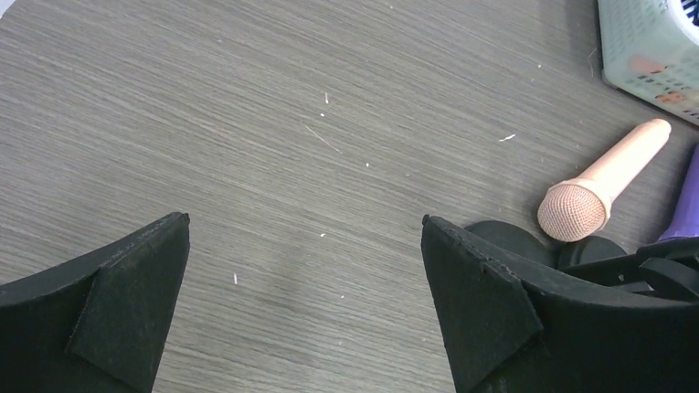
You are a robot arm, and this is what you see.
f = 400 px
<question>Would you say the purple microphone at 683,228 is left or right of the gripper?</question>
<answer>Confirmed: right.</answer>
<question>How far forward is the peach-pink microphone at 574,210, measured from the fingertips along where the gripper points (cm)?</question>
<answer>About 10.3 centimeters, forward only.</answer>
<question>How far is the purple microphone at 683,228 from where the picture was taken (cm)?</question>
<answer>Maybe 36.3 centimeters.</answer>
<question>Q: lateral offset of the peach-pink microphone at 574,210 from the end effector's fingertips. In cm, please.</question>
<answer>Probably 21.9 centimeters to the right.</answer>
